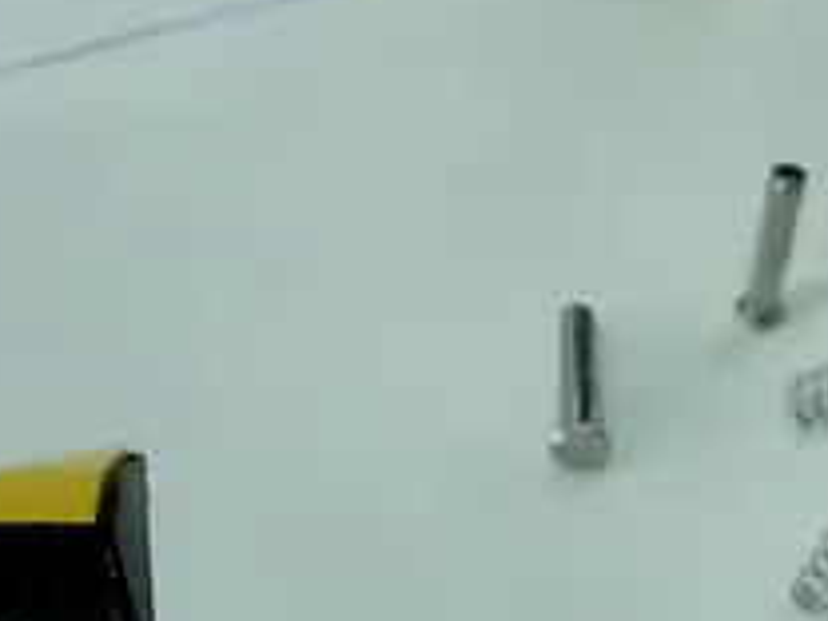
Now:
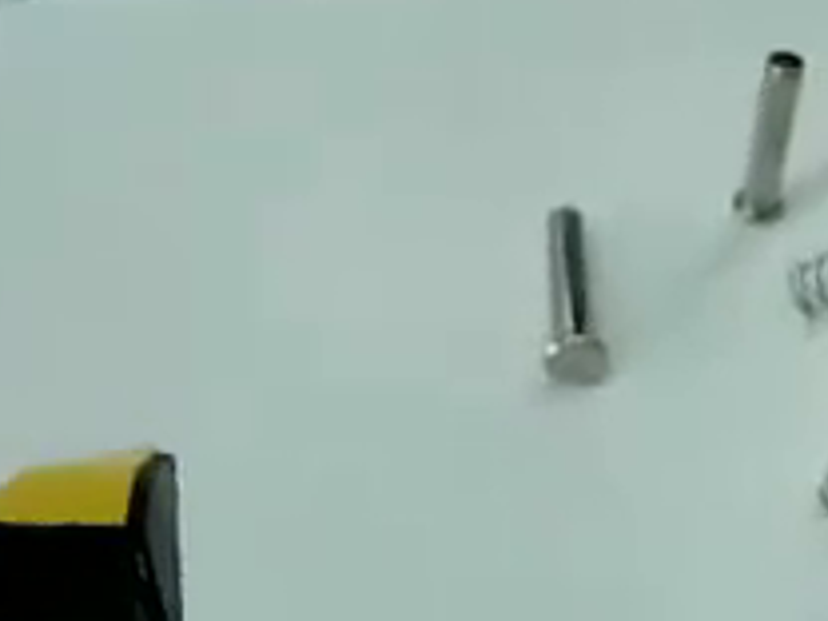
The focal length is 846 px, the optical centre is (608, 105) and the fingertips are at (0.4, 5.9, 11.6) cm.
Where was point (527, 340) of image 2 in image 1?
[534, 426]
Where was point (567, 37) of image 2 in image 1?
[589, 139]
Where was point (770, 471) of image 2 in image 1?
[752, 568]
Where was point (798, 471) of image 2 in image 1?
[776, 569]
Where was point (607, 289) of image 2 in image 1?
[613, 384]
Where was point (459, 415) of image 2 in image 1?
[463, 493]
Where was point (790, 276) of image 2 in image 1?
[788, 387]
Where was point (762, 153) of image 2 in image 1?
[765, 261]
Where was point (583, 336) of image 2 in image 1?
[588, 426]
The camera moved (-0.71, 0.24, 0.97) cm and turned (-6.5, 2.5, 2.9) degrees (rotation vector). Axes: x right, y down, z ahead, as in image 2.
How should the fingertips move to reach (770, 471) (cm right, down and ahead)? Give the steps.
In image 1: (752, 568)
Lens distortion: too large to triangulate
Estimated depth ≈ 19.2 cm
Right of the camera ≈ 4.0 cm
Down from the camera ≈ 9.0 cm
Offset = (right, down, depth) - fingertips = (4.0, 9.0, 19.2) - (0.4, 5.9, 11.6) = (3.6, 3.1, 7.6) cm
Would closing now pinch that exact spot? no
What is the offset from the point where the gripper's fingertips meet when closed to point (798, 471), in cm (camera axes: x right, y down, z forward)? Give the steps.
In image 1: (776, 569)
Lens distortion: too large to triangulate
Estimated depth ≈ 19.2 cm
Right of the camera ≈ 4.7 cm
Down from the camera ≈ 9.1 cm
Offset = (right, down, depth) - fingertips = (4.7, 9.1, 19.2) - (0.4, 5.9, 11.6) = (4.3, 3.2, 7.6) cm
Would closing now pinch that exact spot? no
